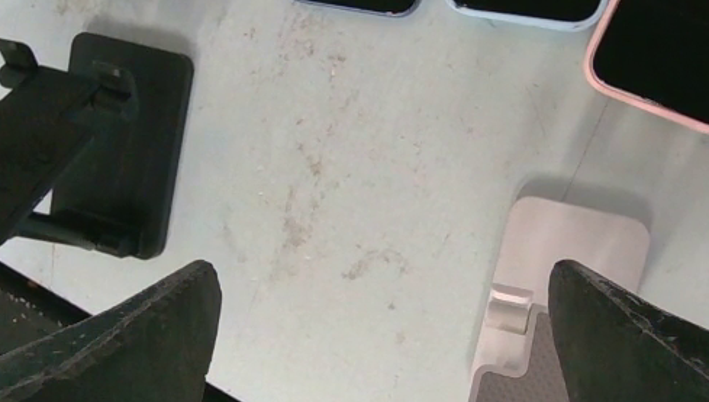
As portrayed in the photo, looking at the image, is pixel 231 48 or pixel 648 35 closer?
pixel 648 35

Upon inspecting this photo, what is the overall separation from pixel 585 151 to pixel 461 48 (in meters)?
0.076

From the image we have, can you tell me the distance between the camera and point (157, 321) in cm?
11.3

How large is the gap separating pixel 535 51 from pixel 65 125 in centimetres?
21.3

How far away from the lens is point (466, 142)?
0.304 m

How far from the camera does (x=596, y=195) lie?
0.291 meters

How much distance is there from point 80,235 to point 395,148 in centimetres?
16.6

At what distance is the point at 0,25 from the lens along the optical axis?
0.362 metres

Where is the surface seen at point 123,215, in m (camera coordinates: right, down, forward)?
(-0.127, 0.008, 0.351)

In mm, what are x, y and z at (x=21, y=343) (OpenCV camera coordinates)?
(-204, 87, 390)

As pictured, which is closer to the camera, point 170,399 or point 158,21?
point 170,399

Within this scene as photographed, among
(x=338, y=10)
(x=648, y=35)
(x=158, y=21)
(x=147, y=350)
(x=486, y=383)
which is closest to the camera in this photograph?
(x=147, y=350)

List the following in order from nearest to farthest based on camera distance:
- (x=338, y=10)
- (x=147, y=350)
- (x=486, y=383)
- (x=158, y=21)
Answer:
(x=147, y=350)
(x=486, y=383)
(x=338, y=10)
(x=158, y=21)

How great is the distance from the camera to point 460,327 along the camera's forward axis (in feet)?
1.043

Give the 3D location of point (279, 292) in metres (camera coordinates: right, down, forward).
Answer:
(-0.040, 0.049, 0.341)

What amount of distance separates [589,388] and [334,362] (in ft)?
0.769

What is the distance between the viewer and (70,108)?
0.918 feet

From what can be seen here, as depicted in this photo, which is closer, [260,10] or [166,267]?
[260,10]

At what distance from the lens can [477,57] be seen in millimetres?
297

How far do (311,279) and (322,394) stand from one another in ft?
0.212

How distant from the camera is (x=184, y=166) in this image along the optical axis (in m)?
0.345

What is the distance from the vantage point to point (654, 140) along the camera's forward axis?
281mm

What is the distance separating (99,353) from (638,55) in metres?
0.253
